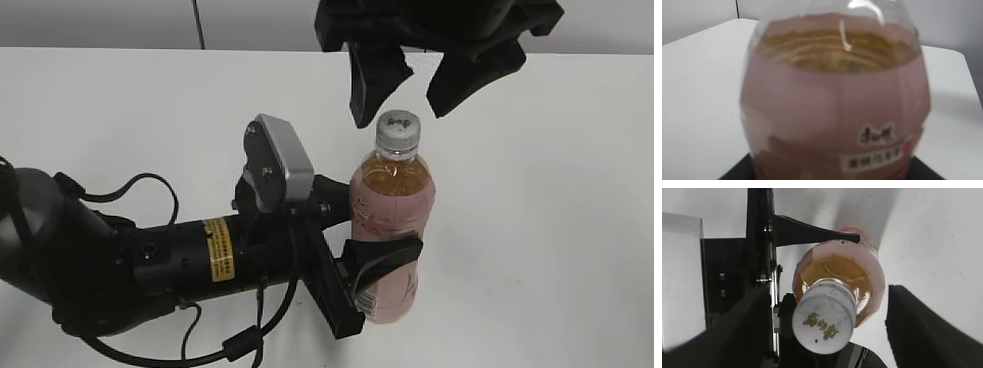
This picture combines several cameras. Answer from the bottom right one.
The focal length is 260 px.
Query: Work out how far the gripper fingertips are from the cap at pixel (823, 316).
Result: 0.2 inches.
